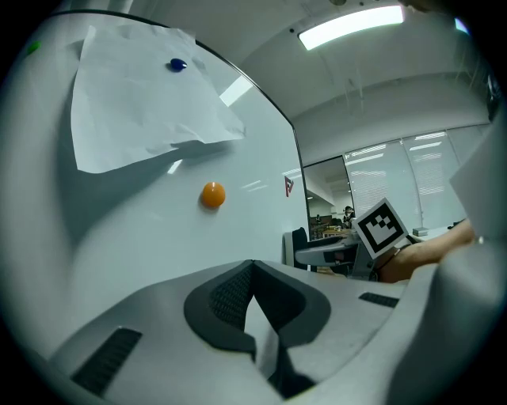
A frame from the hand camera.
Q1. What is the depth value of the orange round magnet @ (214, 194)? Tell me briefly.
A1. Seen from the camera, the orange round magnet @ (214, 194) lies at a depth of 13.2cm.

